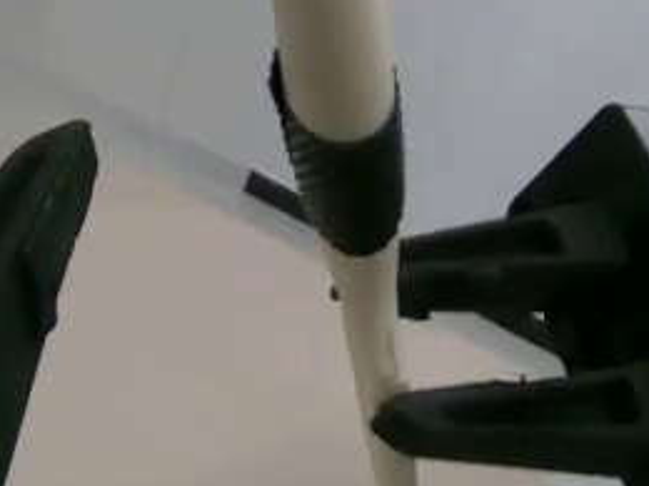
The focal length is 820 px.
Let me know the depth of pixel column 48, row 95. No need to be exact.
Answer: Around 30in
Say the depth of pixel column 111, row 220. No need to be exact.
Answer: Around 28in
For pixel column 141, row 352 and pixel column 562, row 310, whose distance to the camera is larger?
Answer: Pixel column 141, row 352
